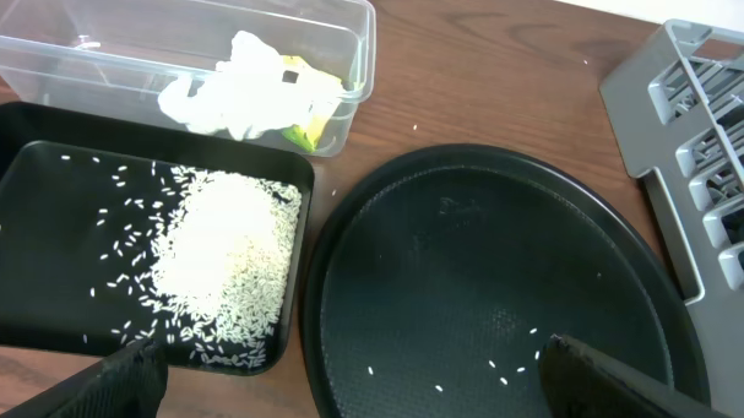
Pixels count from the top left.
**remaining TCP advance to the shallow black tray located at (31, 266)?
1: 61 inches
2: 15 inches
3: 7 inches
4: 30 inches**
3

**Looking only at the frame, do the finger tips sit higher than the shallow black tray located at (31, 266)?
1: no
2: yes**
1

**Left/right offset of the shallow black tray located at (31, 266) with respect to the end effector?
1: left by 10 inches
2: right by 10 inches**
1

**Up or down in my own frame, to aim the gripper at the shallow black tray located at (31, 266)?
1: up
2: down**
2

